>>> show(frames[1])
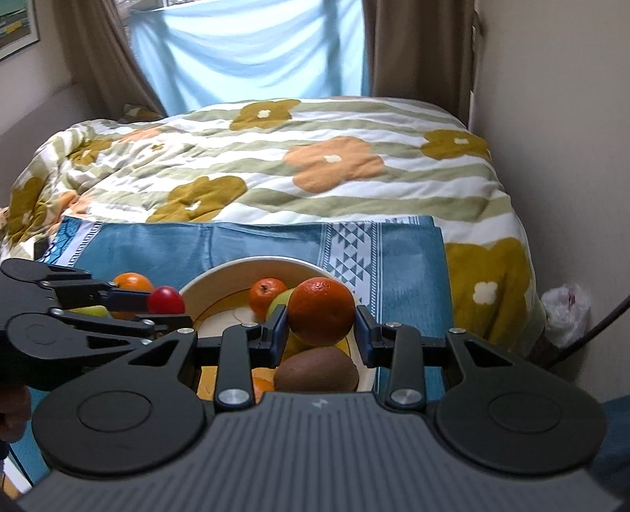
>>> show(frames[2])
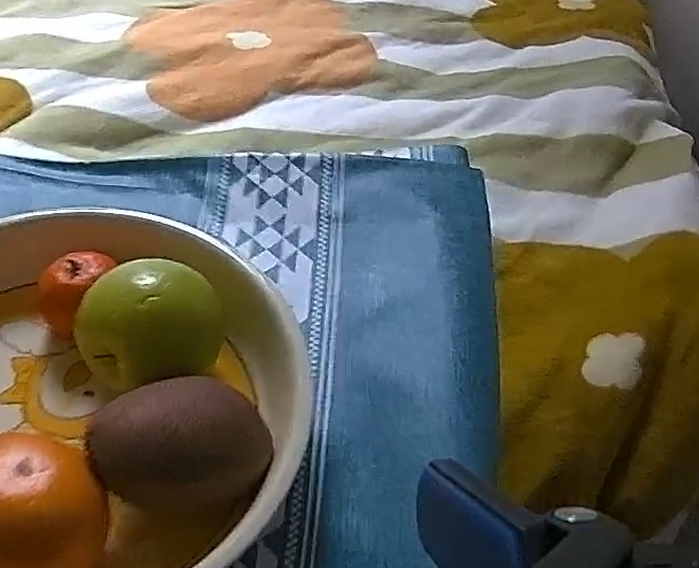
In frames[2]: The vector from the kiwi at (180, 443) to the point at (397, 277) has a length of 6 inches.
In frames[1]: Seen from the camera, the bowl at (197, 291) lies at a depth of 11 inches.
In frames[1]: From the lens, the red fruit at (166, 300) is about 8 inches away.
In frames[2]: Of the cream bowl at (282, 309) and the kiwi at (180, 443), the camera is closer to the kiwi.
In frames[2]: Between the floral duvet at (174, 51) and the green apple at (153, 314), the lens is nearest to the green apple.
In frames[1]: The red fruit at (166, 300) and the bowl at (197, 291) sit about 3 inches from each other.
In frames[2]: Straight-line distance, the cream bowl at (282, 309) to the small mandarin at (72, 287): 3 inches.
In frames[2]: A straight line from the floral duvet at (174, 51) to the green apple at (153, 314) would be 26 inches long.
